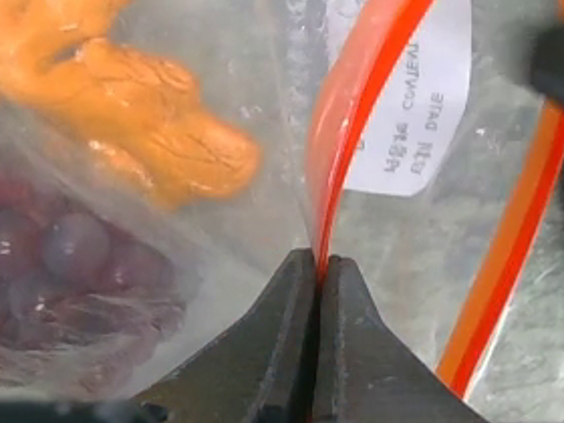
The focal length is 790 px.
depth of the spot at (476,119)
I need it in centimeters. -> 40.1 cm.
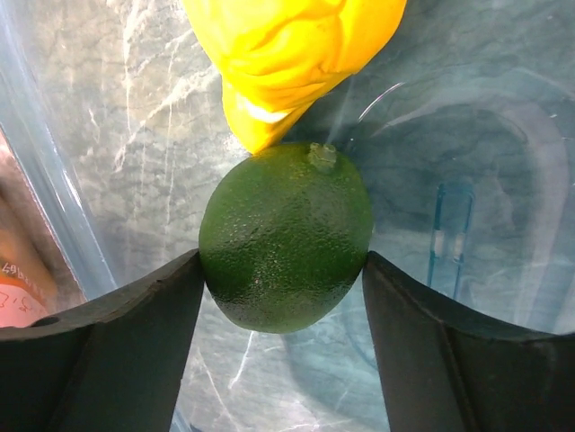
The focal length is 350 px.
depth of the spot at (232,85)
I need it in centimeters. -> 10.4 cm.
